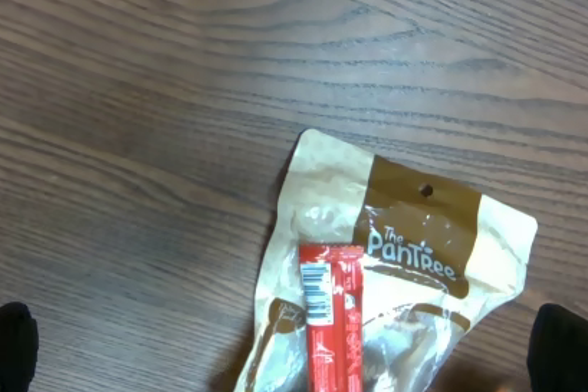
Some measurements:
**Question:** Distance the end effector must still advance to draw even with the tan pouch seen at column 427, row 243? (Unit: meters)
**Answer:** 0.140 meters

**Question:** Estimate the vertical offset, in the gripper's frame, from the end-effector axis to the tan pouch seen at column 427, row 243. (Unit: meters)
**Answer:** down: 0.079 meters

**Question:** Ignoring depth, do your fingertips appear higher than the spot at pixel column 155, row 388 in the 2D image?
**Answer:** yes

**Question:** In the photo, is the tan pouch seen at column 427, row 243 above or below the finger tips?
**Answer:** above

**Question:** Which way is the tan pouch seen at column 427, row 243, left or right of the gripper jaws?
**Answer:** right

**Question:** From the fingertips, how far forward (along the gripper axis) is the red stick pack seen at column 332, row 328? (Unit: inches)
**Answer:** 4.4 inches

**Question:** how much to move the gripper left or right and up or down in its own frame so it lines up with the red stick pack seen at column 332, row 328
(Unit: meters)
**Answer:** right: 0.030 meters, down: 0.113 meters

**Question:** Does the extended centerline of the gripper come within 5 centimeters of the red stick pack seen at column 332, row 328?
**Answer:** no

